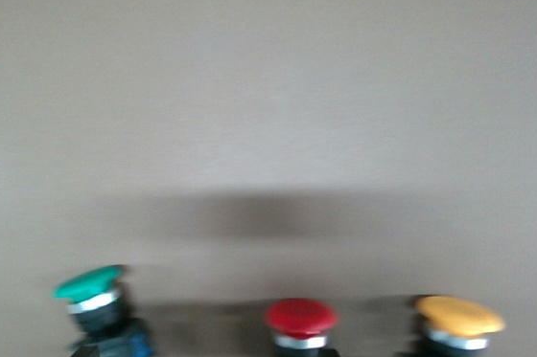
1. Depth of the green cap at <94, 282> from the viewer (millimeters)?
218 mm or so.
